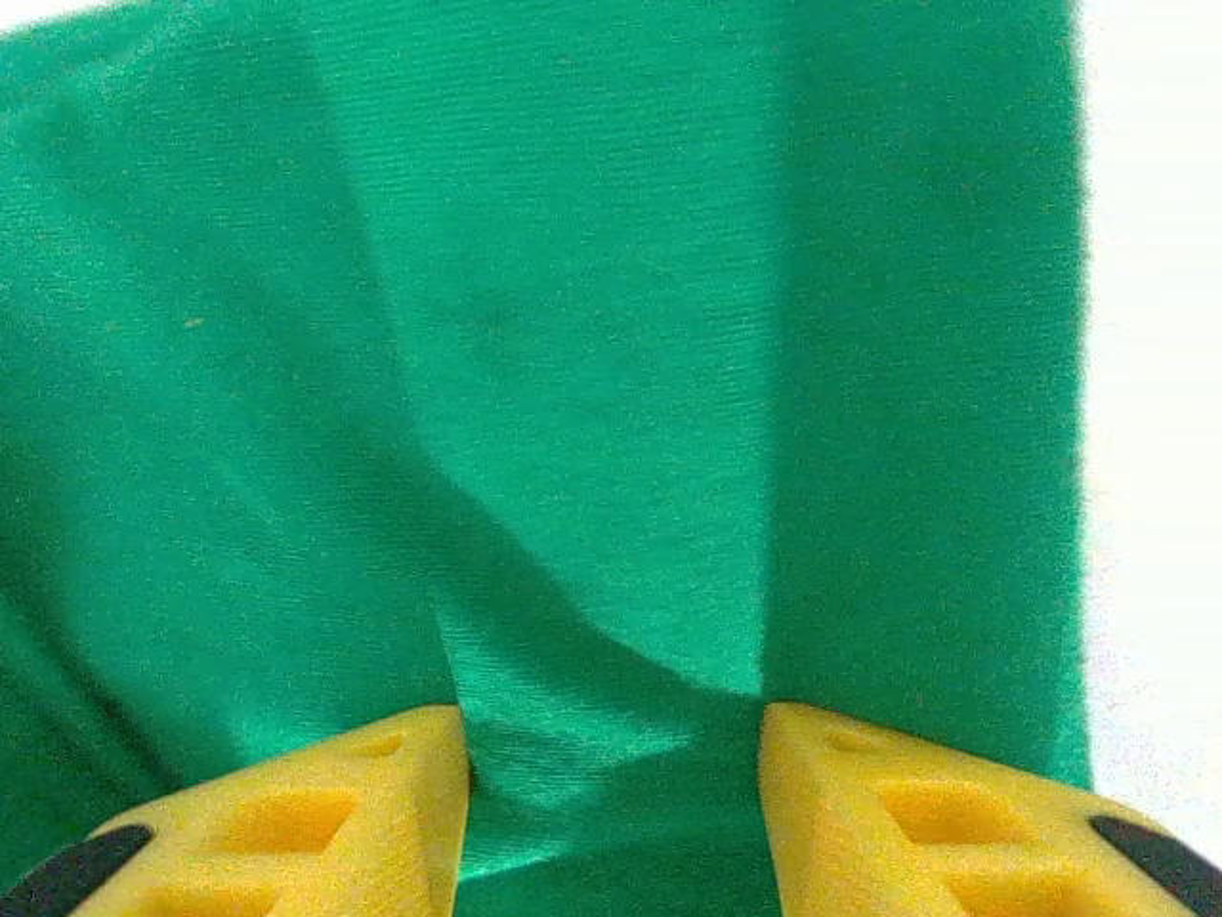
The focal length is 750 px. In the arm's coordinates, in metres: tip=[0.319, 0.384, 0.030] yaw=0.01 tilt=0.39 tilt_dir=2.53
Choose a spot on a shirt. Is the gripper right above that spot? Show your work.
Shirt: at (571, 344)
Going straight down, the gripper lands at: (621, 731)
Offset right in the picture ≈ -0.004 m
Offset up in the picture ≈ 0.049 m
Picture right, in the arm's axes = (cos(yaw), sin(yaw)) = (cos(0.01), sin(0.01)) = (1.000, 0.010)
Picture up, in the arm's axes = (-sin(yaw), cos(yaw)) = (-0.010, 1.000)
Move = offset right × picture right + offset up × picture up = -0.004 × (1.000, 0.010) + 0.049 × (-0.010, 1.000) = (-0.004, 0.049) m
New position = tip + move = (0.319, 0.384) + (-0.004, 0.049) = (0.315, 0.433) m
Distance to move = √((-0.004)² + 0.049²) = 0.049 m
Lined up (within 0.02 m)? 0.049 ≥ 0.02, so no
